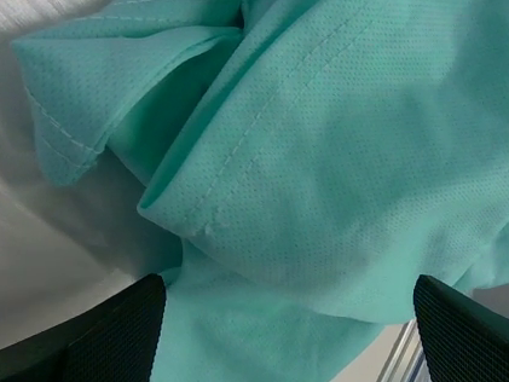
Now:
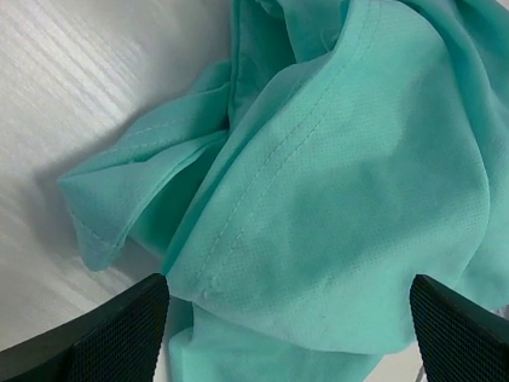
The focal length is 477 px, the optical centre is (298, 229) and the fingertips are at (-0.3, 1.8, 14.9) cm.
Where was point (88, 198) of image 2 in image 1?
[58, 74]
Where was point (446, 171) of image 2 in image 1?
[502, 110]
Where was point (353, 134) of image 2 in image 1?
[404, 48]
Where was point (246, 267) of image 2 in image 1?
[260, 200]
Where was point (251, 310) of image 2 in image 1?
[262, 255]
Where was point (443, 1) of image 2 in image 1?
out of view
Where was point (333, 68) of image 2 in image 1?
out of view
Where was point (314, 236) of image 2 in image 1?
[346, 170]
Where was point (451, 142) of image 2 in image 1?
out of view
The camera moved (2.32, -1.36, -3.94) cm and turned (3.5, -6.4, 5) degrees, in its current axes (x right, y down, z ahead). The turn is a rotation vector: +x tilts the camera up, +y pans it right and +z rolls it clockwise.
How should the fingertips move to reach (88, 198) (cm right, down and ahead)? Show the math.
Same point in image 1: (58, 74)
Lens distortion: small
Without the rotation = (58, 74) rotated by (-3.5, 6.4, -5) degrees = (114, 130)
Disparity in y = 130 - 198 = -68 px
Pixels from centre = 130 - 229 = -99 px
Depth = (focal length * move down - pixels from centre * move ahead) / disparity = (477 * (-1.36) - (-99) * (-3.94)) / (-68) = (-648.72 - 390.06) / (-68) = -1038.78 / (-68) = 15.3 cm
Right of the camera = (x - centre x) * depth / focal length = (88 - 298) * 15.3 / 477 = -6.7 cm
Down from the camera = (y - centre y) * depth / focal length = (198 - 229) * 15.3 / 477 = -1.0 cm
From the fingertips = (right, down, depth) - fingertips = (-6.7, -1.0, 15.3) - (-0.3, 1.8, 14.9) = (-6.4, -2.8, 0.4) cm
Would the fingertips close on that exact spot? no
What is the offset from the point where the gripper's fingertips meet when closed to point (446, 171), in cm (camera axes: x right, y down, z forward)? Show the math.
Same point in image 1: (502, 110)
Lens distortion: small
Without the rotation = (502, 110) rotated by (-3.5, 6.4, -5) degrees = (554, 115)
Disparity in x = 554 - 446 = 108 px
Pixels from centre = 554 - 298 = 256 px
Depth = (focal length * move right - pixels from centre * move ahead) / disparity = (477 * 2.32 - 256 * (-3.94)) / 108 = (1106.64 - (-1008.64)) / 108 = 2115.28 / 108 = 19.6 cm
Right of the camera = (x - centre x) * depth / focal length = (446 - 298) * 19.6 / 477 = 6.1 cm
Down from the camera = (y - centre y) * depth / focal length = (171 - 229) * 19.6 / 477 = -2.4 cm
From the fingertips = (right, down, depth) - fingertips = (6.1, -2.4, 19.6) - (-0.3, 1.8, 14.9) = (6.4, -4.2, 4.7) cm
Would the fingertips close on that exact spot? no
